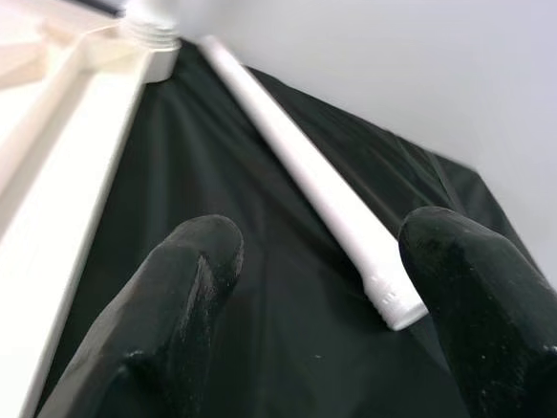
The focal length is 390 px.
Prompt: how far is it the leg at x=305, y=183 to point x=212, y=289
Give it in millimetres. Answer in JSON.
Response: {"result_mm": 248}

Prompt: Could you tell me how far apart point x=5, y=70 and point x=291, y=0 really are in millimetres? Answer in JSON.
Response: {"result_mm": 288}

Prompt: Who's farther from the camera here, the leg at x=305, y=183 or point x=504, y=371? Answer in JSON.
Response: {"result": "leg at x=305, y=183"}

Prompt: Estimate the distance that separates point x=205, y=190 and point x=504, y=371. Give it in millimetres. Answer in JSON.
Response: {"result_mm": 235}

